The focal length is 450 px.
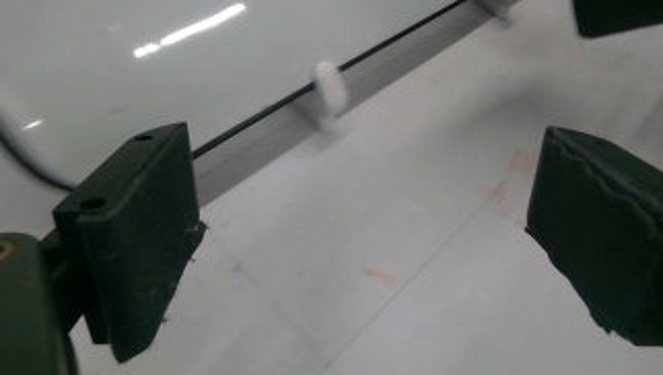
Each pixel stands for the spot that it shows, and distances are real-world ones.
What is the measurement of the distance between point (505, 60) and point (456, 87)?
49mm

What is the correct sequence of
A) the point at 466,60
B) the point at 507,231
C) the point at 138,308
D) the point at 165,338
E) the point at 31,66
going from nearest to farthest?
the point at 138,308
the point at 31,66
the point at 165,338
the point at 507,231
the point at 466,60

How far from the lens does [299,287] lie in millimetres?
176

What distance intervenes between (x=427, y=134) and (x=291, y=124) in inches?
2.78

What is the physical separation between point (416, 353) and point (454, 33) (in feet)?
0.659

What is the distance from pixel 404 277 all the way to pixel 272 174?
0.239 ft

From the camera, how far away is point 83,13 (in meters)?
0.137

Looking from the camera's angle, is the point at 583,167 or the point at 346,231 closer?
the point at 583,167

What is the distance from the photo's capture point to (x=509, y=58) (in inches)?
11.06

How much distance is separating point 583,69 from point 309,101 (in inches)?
7.89

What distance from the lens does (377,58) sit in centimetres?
25.6

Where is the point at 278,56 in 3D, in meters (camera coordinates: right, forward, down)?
(-0.021, 0.184, -0.053)

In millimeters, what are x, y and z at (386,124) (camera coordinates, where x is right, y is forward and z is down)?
(28, 230, -32)

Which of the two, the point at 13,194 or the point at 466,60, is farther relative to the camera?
the point at 466,60

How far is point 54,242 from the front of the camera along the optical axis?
0.072 m

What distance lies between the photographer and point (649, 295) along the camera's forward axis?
7.2 centimetres

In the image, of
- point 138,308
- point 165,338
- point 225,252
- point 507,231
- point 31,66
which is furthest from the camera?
point 507,231

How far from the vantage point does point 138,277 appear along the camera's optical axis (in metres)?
0.077

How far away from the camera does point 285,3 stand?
181 mm

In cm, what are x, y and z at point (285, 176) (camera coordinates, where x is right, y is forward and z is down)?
(-2.1, 20.2, -0.5)

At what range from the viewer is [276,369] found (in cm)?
15.8

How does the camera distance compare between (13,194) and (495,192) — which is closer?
(13,194)

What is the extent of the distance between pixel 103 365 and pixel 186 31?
4.60 inches
